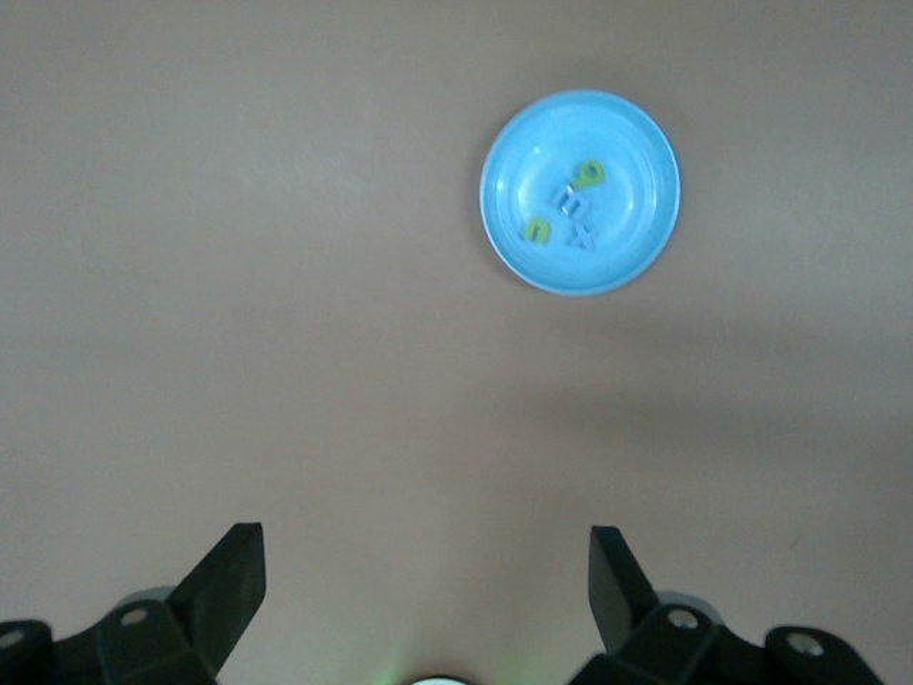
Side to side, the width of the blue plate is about 7.8 inches.
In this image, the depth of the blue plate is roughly 22.4 inches.
